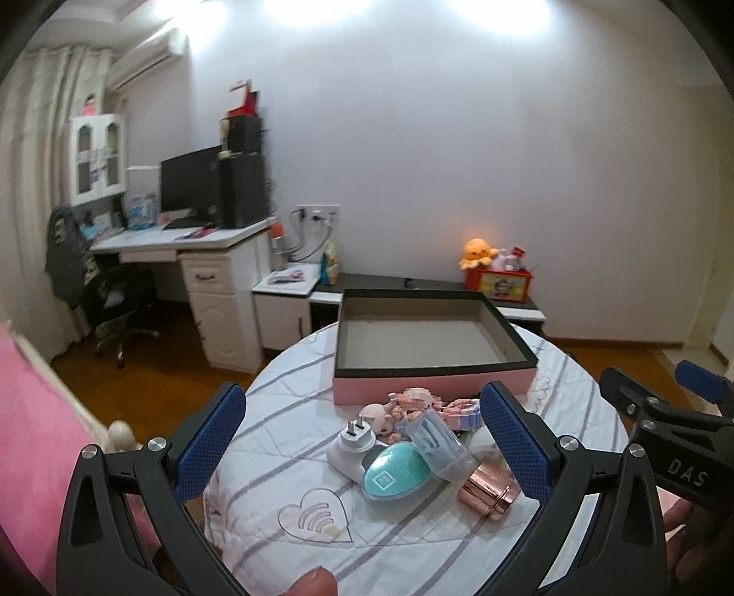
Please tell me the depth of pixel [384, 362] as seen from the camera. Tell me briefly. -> The depth of pixel [384, 362] is 42 cm.
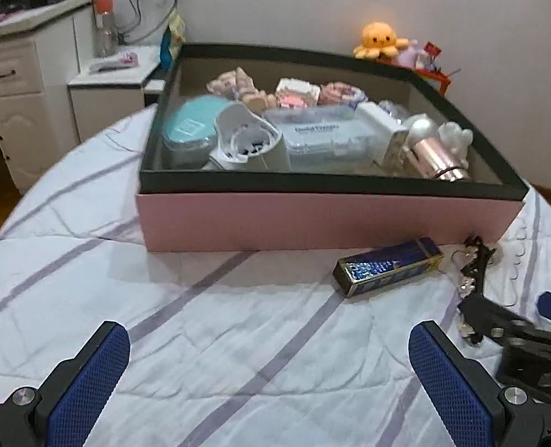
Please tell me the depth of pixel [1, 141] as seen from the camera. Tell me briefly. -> The depth of pixel [1, 141] is 93 cm.
